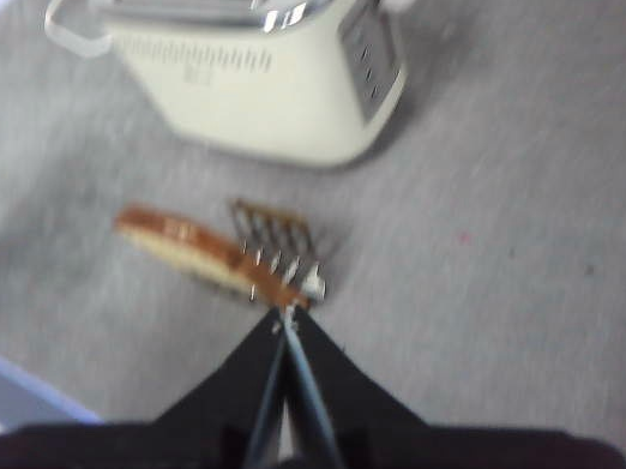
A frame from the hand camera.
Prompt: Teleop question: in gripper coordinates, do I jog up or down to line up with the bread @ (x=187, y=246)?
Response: It's down.

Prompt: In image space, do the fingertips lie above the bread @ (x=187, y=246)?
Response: No.

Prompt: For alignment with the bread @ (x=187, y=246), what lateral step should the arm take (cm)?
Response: 6.2 cm to the left or so.

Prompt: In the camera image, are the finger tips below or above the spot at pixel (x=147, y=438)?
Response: The finger tips appear above the spot at pixel (x=147, y=438) in the camera image.

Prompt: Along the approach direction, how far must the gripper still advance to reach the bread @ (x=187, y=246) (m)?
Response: Around 0.202 m forward.

